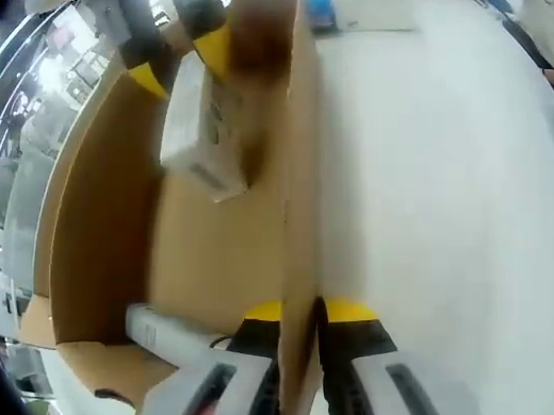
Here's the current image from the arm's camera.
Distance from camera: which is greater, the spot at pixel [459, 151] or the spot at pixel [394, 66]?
The spot at pixel [394, 66]
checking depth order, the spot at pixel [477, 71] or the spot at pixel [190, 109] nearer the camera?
The spot at pixel [190, 109]
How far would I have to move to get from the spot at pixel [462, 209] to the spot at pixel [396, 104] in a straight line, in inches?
3.9 in
